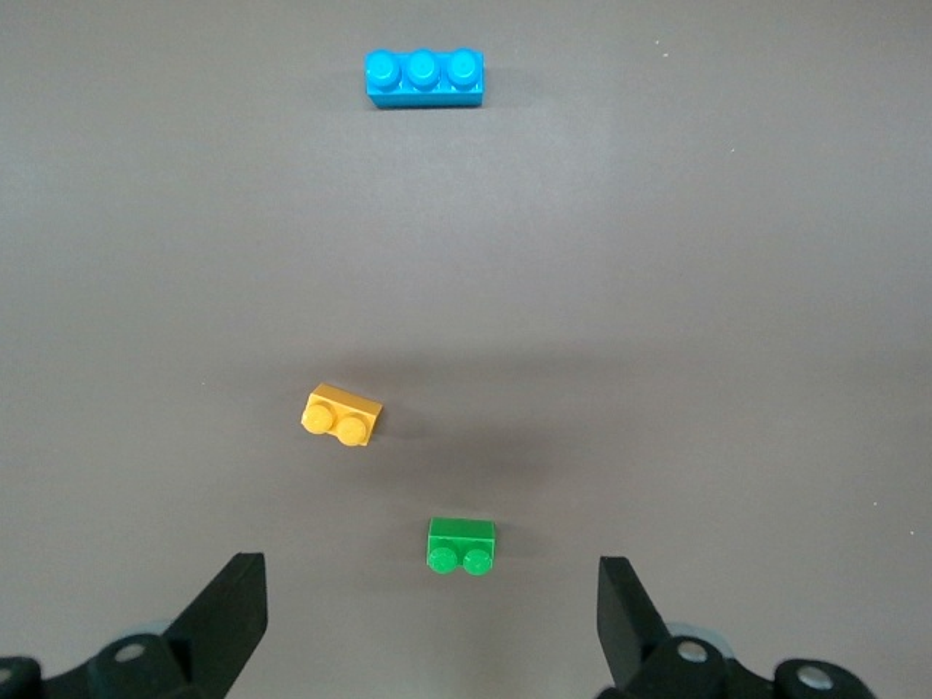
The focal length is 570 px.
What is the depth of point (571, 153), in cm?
49.7
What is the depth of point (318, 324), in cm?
52.3
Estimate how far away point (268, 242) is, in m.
0.508
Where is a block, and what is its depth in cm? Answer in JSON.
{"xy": [418, 79], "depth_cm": 44.1}
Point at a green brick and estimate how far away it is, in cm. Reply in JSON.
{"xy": [457, 542], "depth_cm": 52.7}
